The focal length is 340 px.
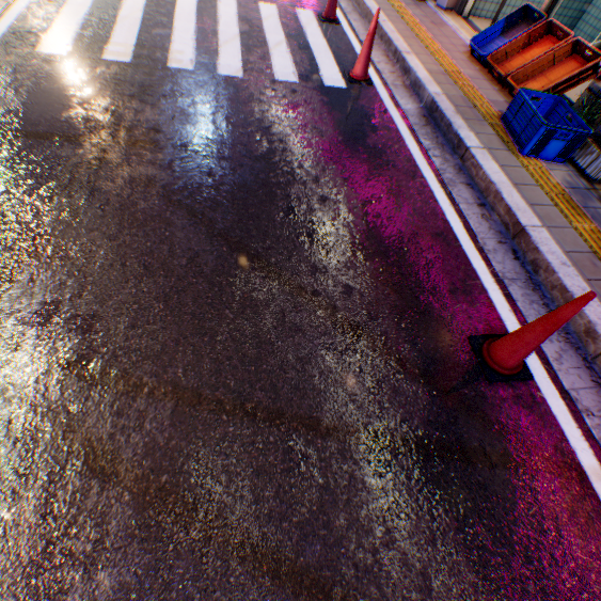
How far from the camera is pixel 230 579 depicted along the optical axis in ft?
5.37

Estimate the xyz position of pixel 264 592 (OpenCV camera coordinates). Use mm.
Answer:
(-180, 1448, 1630)

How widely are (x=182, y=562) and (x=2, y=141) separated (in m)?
3.90

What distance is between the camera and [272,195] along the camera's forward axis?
344 centimetres

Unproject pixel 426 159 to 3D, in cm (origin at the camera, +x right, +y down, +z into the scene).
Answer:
(157, -175, 439)

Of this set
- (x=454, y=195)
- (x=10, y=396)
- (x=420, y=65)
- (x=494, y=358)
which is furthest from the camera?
(x=420, y=65)

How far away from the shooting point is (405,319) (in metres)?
2.82

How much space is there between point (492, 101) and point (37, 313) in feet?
20.7

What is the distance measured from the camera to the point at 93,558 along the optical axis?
1580 millimetres

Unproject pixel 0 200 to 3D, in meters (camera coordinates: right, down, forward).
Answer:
(-2.48, -0.82, 2.77)

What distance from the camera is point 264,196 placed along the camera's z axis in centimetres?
340

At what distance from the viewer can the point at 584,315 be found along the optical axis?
2945mm

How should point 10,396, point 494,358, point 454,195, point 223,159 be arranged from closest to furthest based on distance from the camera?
1. point 10,396
2. point 494,358
3. point 223,159
4. point 454,195

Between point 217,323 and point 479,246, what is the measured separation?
9.05 ft

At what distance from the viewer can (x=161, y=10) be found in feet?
18.7

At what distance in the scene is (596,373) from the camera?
9.28ft

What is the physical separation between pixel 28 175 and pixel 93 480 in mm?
2736

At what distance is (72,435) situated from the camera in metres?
1.87

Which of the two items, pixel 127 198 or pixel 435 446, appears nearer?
pixel 435 446

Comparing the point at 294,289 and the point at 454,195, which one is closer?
the point at 294,289

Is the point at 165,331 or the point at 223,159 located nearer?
the point at 165,331

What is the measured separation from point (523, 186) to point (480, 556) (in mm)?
3749

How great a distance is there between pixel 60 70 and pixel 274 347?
14.4ft
